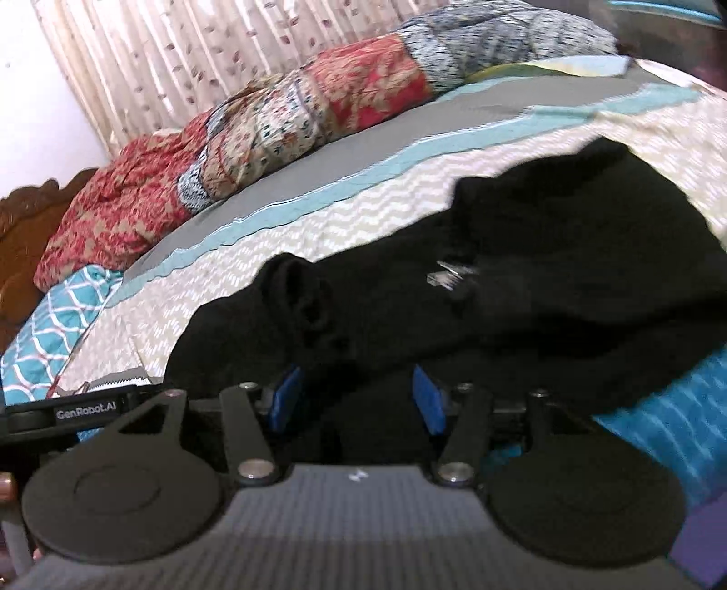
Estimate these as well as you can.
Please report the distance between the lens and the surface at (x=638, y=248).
Around 12.9 cm
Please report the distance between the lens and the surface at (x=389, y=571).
Around 3.3 cm
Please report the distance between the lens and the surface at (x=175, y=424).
Around 6.7 cm
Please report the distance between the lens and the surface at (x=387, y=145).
Around 51.7 cm
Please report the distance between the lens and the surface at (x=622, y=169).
Around 15.5 cm
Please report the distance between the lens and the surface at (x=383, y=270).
Around 24.3 cm
